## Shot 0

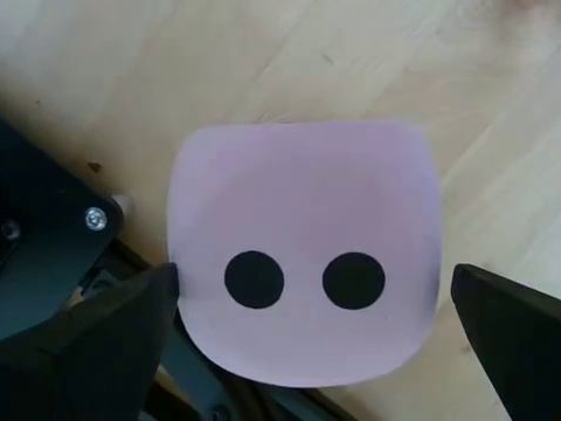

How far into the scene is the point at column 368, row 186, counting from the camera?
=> That's 10.7 cm.
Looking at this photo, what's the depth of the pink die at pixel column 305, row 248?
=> Roughly 10.9 cm.
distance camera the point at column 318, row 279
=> 11.1 cm.
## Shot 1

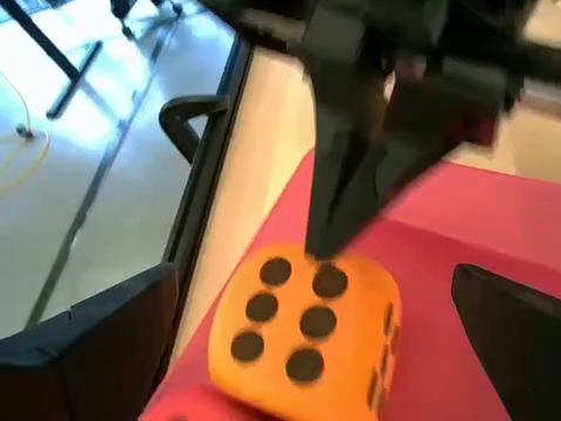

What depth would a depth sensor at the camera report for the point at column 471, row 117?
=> It's roughly 12.8 cm from the lens.
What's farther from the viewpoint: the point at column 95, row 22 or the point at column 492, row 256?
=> The point at column 95, row 22 is further away.
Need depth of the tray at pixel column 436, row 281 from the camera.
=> About 24.7 cm from the camera.
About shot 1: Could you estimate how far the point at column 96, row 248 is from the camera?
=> Estimated at 162.1 cm.
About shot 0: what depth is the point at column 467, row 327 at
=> I'd estimate 10.0 cm.
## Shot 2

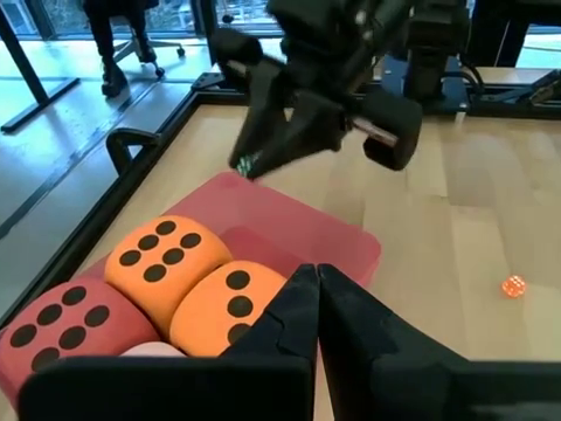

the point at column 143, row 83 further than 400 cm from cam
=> Nope
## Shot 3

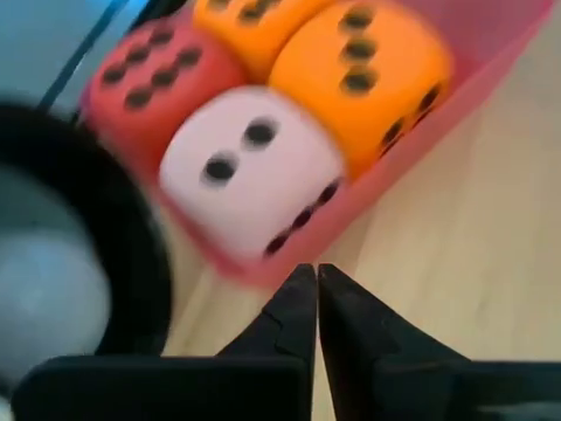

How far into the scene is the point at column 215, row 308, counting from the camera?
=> 23.9 cm.
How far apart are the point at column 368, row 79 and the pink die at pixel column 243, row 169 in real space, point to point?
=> Somewhere around 8.0 cm.
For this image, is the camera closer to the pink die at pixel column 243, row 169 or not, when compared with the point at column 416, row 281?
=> Yep
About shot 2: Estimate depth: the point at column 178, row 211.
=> 36.5 cm, roughly.
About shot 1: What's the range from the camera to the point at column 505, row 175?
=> I'd say 27.1 cm.
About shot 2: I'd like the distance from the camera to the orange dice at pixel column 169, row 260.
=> It's roughly 29.2 cm from the lens.
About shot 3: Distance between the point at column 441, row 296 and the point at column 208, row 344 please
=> I get 14.2 cm.
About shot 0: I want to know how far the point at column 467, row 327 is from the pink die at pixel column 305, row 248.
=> ~4.8 cm
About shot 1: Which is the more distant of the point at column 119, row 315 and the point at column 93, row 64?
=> Looks like the point at column 93, row 64.
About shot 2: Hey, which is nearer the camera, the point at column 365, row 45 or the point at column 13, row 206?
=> The point at column 365, row 45 is in front.
